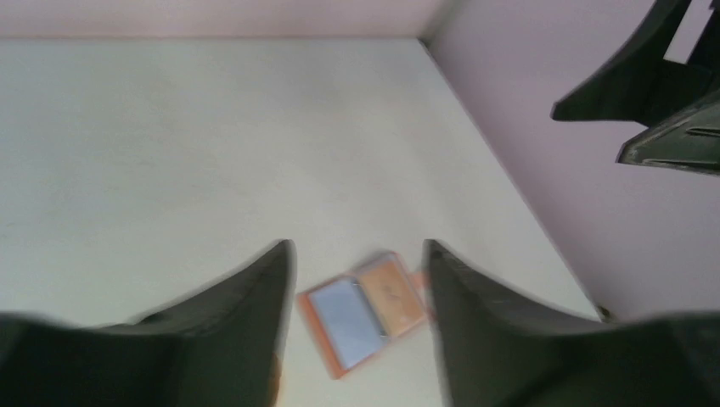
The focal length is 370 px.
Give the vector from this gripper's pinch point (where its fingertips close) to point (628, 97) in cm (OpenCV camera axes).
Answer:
(21.3, -10.3, 13.7)

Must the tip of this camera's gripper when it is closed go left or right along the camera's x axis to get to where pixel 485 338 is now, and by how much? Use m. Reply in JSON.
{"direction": "right", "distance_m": 0.027}

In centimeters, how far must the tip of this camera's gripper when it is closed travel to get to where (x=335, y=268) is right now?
33.2

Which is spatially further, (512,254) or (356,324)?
(512,254)

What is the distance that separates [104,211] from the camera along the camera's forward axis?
15.33 inches

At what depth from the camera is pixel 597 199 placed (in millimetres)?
651

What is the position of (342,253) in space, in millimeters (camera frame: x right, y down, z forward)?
(-26, 64, 488)

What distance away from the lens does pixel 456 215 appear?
0.61 meters

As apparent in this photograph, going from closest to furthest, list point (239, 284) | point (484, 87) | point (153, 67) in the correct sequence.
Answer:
point (239, 284)
point (153, 67)
point (484, 87)

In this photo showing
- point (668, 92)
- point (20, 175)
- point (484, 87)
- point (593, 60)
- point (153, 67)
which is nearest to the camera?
point (668, 92)

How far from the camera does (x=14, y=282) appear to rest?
1.089 feet

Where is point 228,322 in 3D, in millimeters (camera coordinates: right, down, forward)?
(-28, 25, 77)

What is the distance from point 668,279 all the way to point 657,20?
518 millimetres

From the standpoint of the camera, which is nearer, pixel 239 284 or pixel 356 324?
pixel 239 284

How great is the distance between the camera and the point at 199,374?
0.06m

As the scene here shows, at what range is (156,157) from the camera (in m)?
0.44

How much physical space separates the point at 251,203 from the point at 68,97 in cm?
24.6

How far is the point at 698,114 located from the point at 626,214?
499mm

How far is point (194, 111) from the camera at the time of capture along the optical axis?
49.1 centimetres

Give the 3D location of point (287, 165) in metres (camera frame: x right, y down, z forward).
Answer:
(-0.105, -0.055, 0.514)

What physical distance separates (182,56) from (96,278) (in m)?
0.33

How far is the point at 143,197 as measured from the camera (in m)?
0.41

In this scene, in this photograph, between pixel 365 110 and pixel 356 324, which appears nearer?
pixel 356 324

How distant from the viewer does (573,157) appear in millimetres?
662

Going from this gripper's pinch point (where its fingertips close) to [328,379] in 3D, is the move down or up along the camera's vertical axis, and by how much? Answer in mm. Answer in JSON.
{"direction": "down", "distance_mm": 178}

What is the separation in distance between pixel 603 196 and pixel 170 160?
693mm

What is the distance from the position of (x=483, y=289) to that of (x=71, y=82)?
1.781 feet
